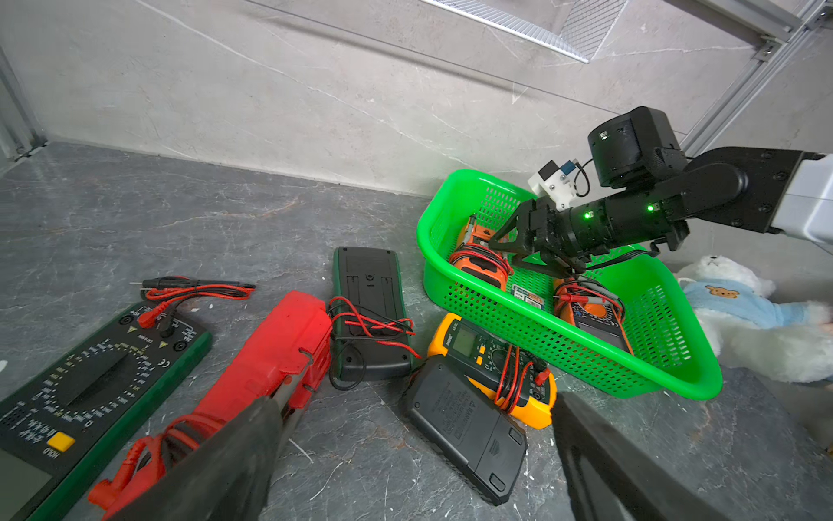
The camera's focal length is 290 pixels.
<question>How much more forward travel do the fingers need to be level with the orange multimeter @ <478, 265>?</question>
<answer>approx. 0.280 m</answer>
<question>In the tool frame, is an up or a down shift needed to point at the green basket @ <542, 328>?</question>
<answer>down</answer>
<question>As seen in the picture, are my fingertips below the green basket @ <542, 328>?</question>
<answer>yes</answer>
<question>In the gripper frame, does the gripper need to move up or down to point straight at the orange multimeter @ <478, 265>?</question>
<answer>down</answer>
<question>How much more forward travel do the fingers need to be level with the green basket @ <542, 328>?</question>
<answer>approx. 0.201 m</answer>
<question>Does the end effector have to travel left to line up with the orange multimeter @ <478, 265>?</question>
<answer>no</answer>
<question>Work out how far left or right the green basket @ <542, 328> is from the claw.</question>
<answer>0.146 m right</answer>
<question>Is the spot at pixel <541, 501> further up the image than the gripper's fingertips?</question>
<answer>no</answer>
